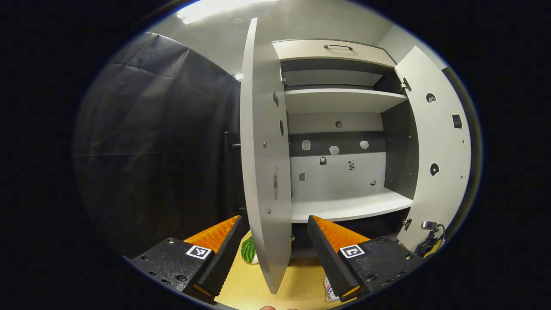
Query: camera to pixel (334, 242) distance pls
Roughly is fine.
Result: 8 centimetres
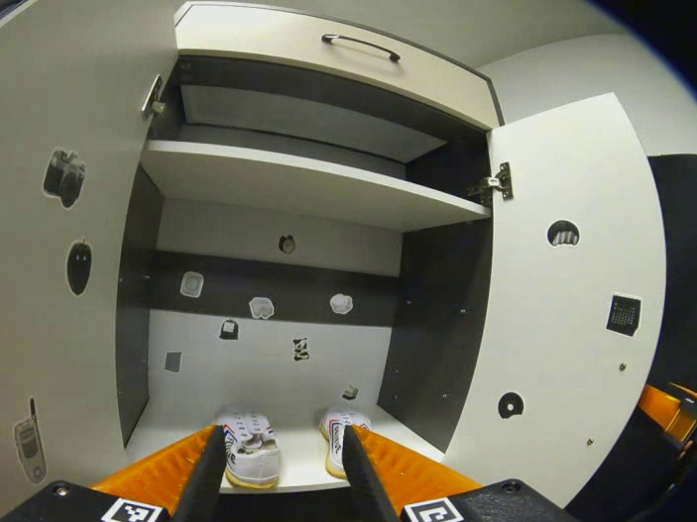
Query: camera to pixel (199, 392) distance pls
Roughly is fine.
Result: 49 centimetres
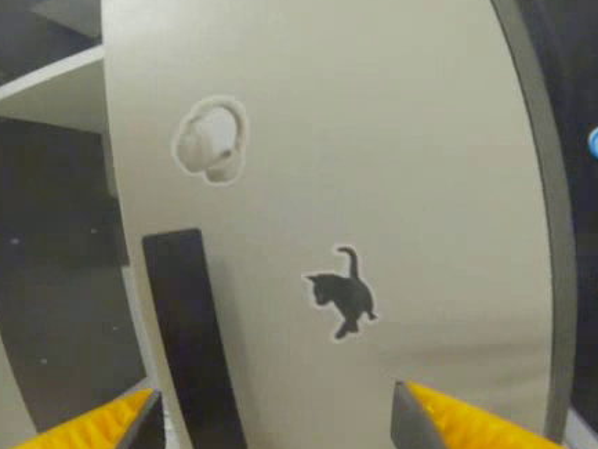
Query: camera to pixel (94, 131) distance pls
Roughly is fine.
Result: 62 centimetres
